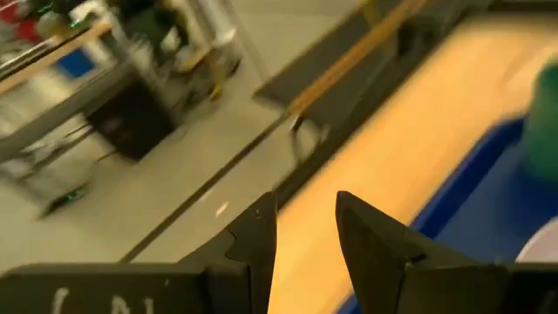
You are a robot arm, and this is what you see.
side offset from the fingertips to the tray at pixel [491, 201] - Right 18.8 cm.
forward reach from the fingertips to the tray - 14.0 cm.
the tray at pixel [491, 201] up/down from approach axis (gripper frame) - Down 7.2 cm.
